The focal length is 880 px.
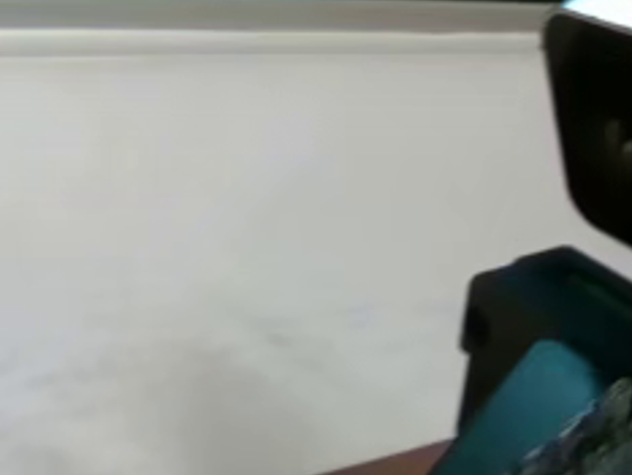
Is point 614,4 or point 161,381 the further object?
point 161,381

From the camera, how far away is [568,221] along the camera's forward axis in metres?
0.75

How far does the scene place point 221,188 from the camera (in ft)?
1.90

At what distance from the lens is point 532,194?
0.72 meters

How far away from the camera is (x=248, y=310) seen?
2.068 ft

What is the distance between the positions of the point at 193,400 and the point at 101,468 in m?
0.08

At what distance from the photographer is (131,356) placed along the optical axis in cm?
59.9

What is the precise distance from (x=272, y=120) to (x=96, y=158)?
0.12 metres

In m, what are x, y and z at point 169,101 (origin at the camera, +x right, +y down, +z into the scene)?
(-0.087, -0.081, 0.540)

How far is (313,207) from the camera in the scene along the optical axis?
621 mm

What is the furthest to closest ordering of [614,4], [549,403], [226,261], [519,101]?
[519,101]
[226,261]
[549,403]
[614,4]

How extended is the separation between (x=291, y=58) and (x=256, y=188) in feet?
0.29

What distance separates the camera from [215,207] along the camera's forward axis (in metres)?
0.58

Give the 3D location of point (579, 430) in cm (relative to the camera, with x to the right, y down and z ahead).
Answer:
(4.1, 3.0, 13.4)

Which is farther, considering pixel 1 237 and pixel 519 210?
pixel 519 210

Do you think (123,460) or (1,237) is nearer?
(1,237)

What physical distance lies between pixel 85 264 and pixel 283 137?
15.1 cm

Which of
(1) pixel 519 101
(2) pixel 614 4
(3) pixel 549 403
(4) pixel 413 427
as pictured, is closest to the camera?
(2) pixel 614 4

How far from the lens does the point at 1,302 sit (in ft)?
1.77

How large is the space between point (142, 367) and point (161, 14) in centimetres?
23.4

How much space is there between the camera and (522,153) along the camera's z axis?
69.5 centimetres

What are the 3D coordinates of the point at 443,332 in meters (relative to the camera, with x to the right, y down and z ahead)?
(0.108, 0.080, 0.736)

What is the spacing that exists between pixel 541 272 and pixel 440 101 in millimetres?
478
